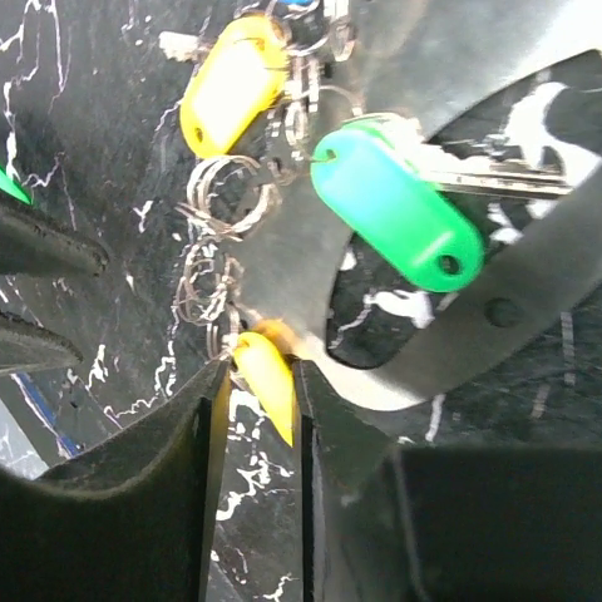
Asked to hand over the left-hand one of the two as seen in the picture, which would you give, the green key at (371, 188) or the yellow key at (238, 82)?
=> the yellow key
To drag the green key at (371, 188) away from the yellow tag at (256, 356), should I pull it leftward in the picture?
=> no
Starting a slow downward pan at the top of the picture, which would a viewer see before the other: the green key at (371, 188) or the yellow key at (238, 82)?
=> the yellow key
